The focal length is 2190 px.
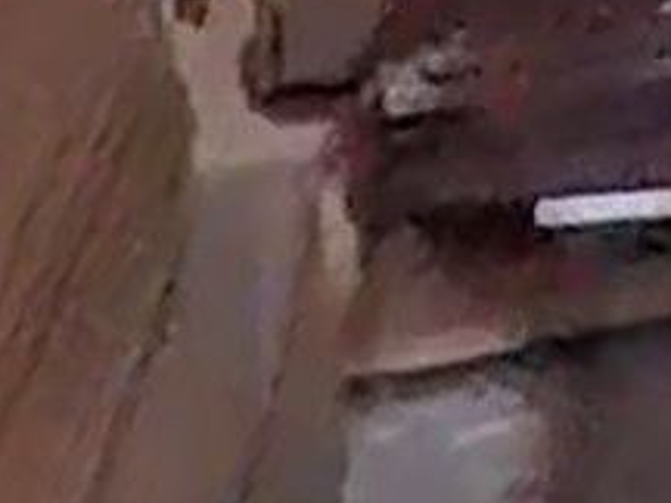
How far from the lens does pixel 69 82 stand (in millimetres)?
1071

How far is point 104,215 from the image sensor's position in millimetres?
1129

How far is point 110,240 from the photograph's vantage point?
44.99 inches

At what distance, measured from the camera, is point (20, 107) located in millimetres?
1094

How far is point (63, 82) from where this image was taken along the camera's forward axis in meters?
1.077

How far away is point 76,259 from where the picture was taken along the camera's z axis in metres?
1.159
